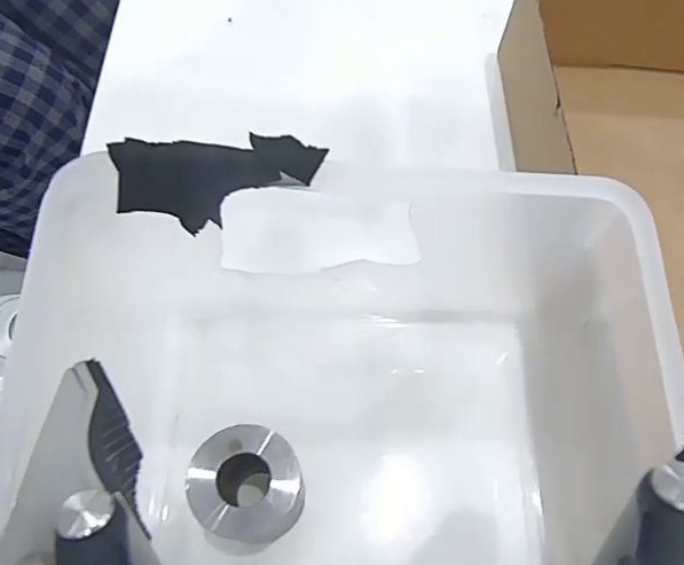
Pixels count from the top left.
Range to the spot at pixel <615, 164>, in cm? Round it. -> 31
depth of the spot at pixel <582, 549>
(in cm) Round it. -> 20
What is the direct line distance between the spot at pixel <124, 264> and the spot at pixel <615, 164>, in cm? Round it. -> 27
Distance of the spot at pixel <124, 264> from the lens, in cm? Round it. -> 23
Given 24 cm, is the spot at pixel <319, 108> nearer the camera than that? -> no
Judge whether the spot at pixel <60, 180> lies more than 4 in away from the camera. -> yes
